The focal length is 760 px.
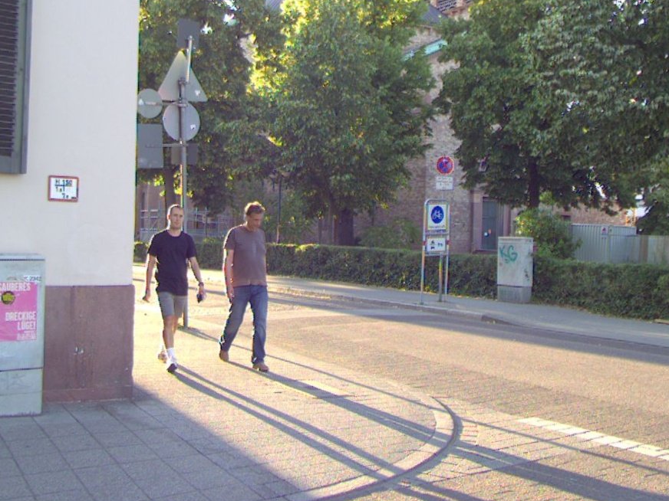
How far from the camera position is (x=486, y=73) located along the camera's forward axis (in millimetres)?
39590

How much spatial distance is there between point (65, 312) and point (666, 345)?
885 centimetres

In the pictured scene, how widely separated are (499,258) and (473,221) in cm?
4818

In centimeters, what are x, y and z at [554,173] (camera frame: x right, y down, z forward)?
(1133, -388, 4014)

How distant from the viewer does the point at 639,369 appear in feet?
28.7

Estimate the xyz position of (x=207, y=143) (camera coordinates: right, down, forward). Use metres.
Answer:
(-5.68, -4.57, 33.10)

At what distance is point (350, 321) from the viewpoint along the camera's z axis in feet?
41.1

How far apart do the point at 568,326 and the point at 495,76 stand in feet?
91.7

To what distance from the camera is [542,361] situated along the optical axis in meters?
9.19

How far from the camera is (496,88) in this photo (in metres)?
39.3

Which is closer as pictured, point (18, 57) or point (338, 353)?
point (18, 57)

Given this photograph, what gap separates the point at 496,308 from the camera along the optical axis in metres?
15.3

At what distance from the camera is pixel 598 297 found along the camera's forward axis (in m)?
16.0

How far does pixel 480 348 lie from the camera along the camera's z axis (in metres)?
10.1

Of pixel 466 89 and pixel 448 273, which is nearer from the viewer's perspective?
pixel 448 273

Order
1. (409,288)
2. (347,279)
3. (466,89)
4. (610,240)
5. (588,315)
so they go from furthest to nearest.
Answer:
(610,240), (466,89), (347,279), (409,288), (588,315)

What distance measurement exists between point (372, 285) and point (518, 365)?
36.5 ft

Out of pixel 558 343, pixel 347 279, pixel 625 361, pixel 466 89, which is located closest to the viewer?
pixel 625 361

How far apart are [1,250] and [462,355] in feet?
19.2

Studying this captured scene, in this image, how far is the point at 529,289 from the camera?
1744cm

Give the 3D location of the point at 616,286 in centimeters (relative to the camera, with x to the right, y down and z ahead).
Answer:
(567, 68, 1583)

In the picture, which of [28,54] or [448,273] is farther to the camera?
[448,273]

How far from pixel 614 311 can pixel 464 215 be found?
164 ft
